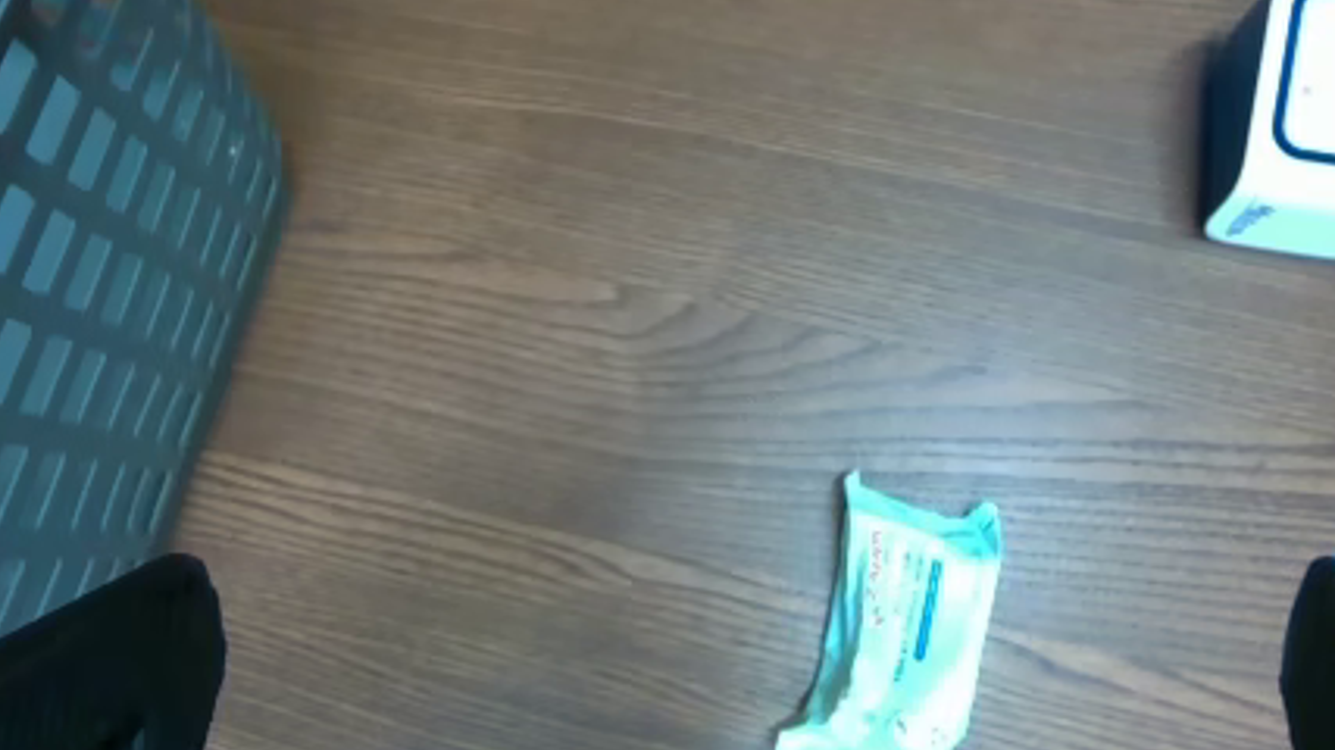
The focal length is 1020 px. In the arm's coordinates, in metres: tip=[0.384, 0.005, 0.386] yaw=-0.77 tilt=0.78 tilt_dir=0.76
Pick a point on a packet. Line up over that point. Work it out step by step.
Packet: at (880, 726)
Spot straight below the gripper: (697, 599)
Offset right in the image ~ 0.078 m
Offset up in the image ~ -0.051 m
Image right, in the arm's axes = (cos(yaw), sin(yaw)) = (cos(-0.77), sin(-0.77)) = (0.718, -0.696)
Image up, in the arm's axes = (-sin(yaw), cos(yaw)) = (0.696, 0.718)
Move = offset right * image right + offset up * image up = 0.078 * (0.718, -0.696) + (-0.051) * (0.696, 0.718) = (0.021, -0.091) m
Goal = tip + move = (0.384, 0.005) + (0.021, -0.091) = (0.405, -0.086) m
Length of the move = sqrt(0.021**2 + (-0.091)**2) = 0.093 m
Lined up already (within 0.02 m)? 0.093 >= 0.02, so no
